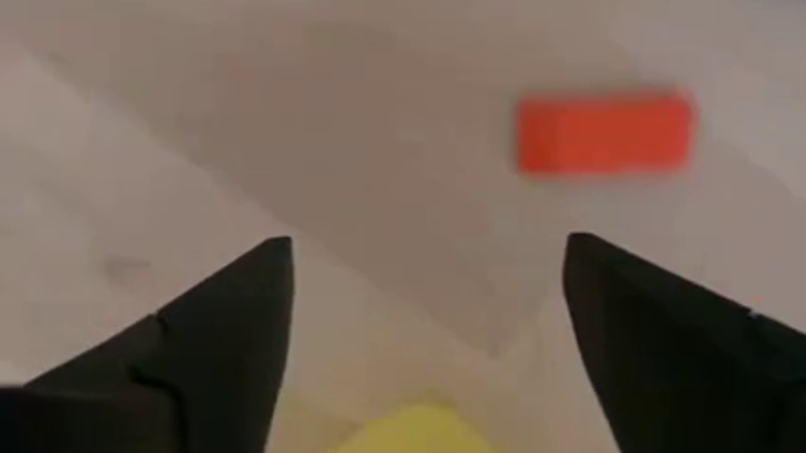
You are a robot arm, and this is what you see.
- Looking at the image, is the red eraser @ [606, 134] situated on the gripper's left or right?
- right
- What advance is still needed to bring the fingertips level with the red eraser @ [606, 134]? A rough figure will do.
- around 7 cm
